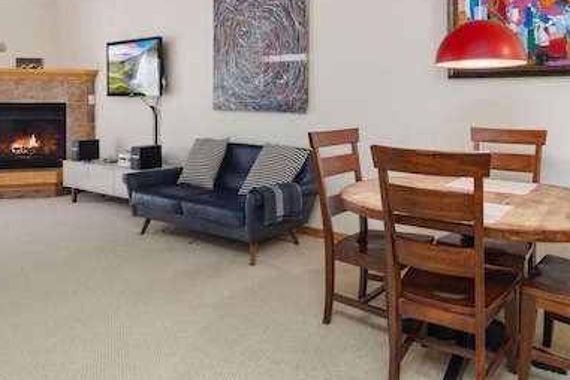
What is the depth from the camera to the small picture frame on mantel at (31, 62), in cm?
627.3
